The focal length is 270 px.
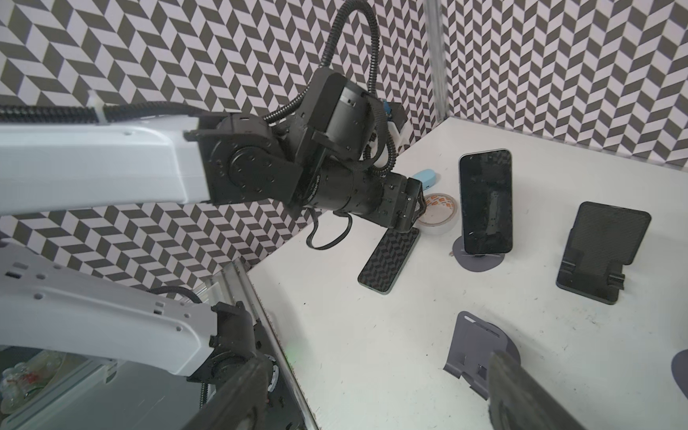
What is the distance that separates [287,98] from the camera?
0.587 meters

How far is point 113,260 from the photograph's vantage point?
536mm

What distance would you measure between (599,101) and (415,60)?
1.385 ft

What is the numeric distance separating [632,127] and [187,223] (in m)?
0.888

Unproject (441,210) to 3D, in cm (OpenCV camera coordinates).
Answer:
(20.1, -0.9, 52.4)

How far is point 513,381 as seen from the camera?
6.9cm

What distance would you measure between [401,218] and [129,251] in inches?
20.96

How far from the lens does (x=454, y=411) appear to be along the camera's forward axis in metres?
0.311

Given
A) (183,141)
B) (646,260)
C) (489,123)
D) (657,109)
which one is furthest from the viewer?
(489,123)

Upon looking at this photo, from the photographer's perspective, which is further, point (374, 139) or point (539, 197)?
point (539, 197)

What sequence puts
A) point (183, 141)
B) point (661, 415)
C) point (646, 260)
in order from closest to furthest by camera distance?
point (183, 141), point (661, 415), point (646, 260)

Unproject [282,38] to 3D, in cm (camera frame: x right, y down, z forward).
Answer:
(-11.8, -32.7, 54.1)

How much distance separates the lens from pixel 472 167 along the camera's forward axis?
1.189 feet

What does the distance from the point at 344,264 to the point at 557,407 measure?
483 millimetres

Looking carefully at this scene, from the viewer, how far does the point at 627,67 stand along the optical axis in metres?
0.416

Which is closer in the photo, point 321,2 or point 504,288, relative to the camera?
point 504,288

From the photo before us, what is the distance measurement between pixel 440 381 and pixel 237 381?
346 mm

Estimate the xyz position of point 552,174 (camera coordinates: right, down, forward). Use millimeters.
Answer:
(429, -78, 506)

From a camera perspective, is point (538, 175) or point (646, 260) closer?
point (646, 260)

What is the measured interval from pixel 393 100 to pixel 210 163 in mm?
617

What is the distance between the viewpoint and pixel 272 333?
479mm

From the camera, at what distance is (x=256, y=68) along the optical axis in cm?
54.0

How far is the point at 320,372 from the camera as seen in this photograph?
40.6cm
